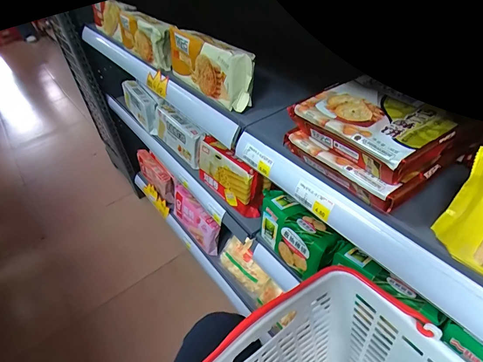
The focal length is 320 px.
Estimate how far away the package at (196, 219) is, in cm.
116.8
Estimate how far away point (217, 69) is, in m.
0.57
